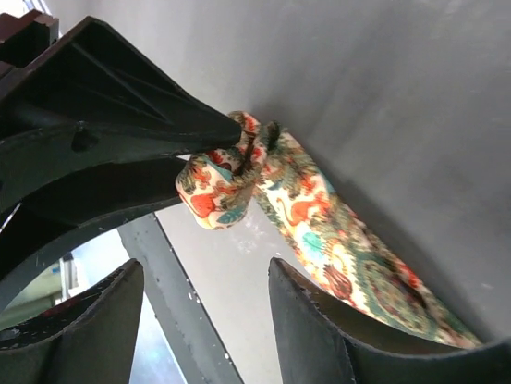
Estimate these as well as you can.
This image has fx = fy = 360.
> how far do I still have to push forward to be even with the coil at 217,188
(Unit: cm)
I'd say 2.7 cm.
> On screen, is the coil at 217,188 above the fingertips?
Yes.
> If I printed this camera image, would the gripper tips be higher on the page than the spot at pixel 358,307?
Yes.
